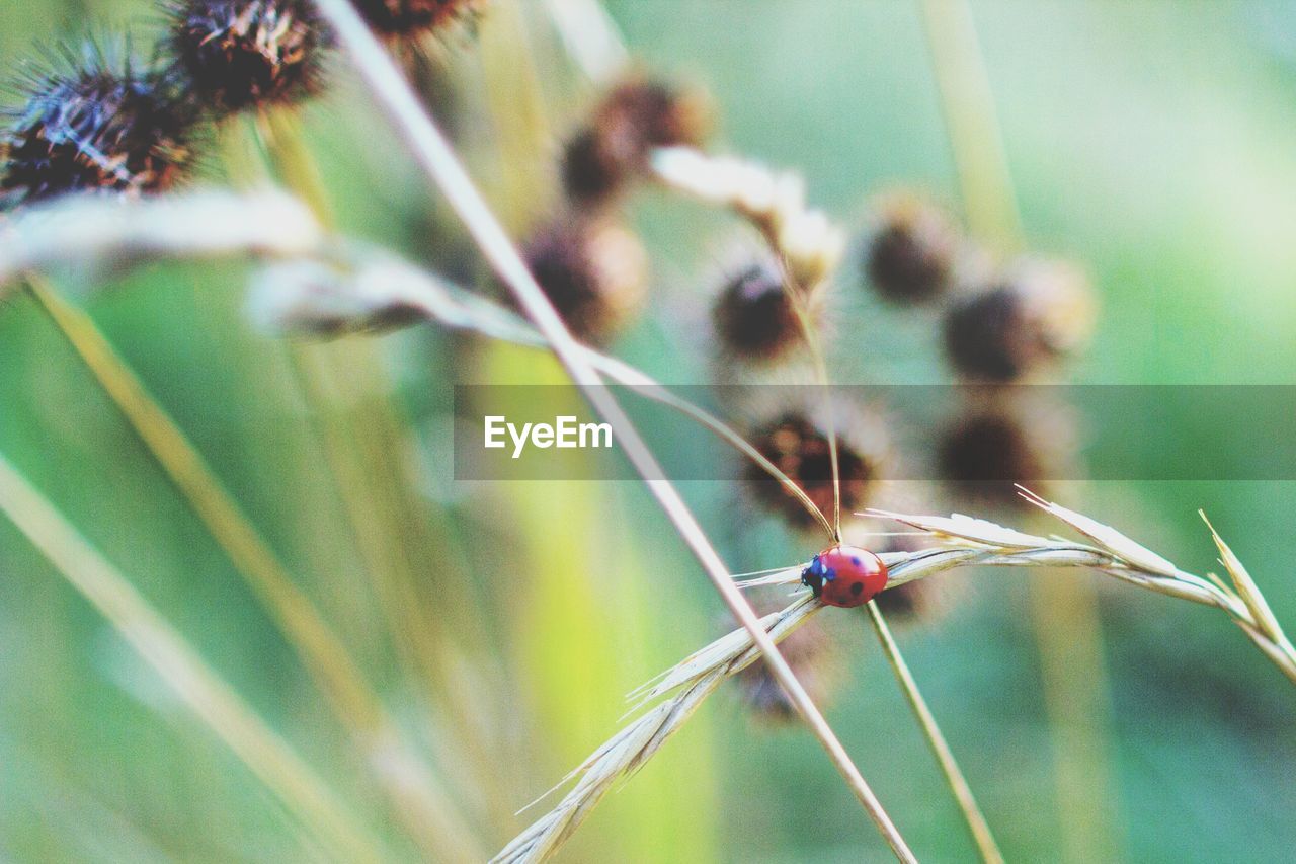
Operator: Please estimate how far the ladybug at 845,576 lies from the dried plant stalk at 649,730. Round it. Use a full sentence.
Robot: The actual distance between the ladybug at 845,576 and the dried plant stalk at 649,730 is close to 0.02 m.
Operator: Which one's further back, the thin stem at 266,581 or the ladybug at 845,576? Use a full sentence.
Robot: In terms of distance to the camera, between the thin stem at 266,581 and the ladybug at 845,576 the larger belongs to the thin stem.
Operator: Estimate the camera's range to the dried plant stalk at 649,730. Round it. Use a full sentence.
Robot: In this image, the depth of the dried plant stalk at 649,730 is roughly 0.09 m.
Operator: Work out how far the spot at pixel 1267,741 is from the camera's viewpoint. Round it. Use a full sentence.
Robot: The depth at the spot at pixel 1267,741 is 0.19 m.
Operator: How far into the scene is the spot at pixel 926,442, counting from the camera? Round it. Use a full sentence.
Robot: The depth of the spot at pixel 926,442 is 0.15 m.
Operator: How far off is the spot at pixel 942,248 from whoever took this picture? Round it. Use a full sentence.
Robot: The distance between the lens and the spot at pixel 942,248 is 0.15 m.
